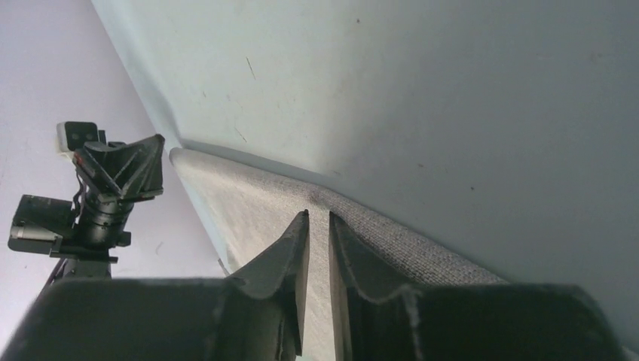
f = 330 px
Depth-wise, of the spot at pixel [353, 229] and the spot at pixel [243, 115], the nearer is the spot at pixel [353, 229].
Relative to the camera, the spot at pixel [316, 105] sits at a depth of 4.7 inches.
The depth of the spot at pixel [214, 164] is 11.4 inches.
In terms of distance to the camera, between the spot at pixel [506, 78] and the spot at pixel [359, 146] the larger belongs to the spot at pixel [359, 146].
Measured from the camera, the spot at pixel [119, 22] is 17.1 inches away.
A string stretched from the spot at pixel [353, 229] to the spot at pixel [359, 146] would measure 1.4 inches.
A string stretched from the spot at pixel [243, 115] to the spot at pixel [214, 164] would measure 4.4 inches.
